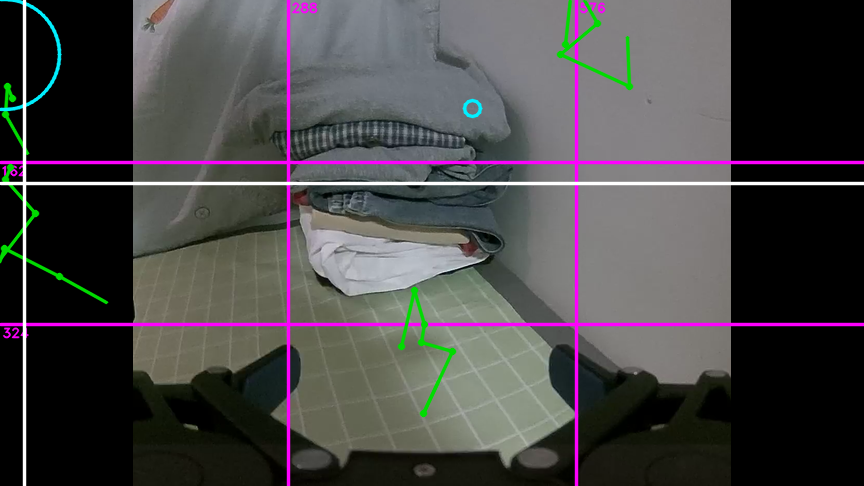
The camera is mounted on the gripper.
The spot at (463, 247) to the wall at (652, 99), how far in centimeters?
~30.1 centimetres.
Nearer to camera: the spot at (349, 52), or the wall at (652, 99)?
The wall at (652, 99).
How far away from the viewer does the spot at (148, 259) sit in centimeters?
~57.8 centimetres.
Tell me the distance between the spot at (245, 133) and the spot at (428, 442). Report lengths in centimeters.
~38.4 centimetres.
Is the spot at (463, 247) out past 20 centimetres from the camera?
Yes.
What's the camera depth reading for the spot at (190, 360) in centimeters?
~38.1 centimetres.
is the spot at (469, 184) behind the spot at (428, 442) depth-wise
Yes.
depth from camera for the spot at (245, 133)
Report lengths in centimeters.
~39.9 centimetres.
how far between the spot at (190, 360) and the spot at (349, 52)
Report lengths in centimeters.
~52.2 centimetres.
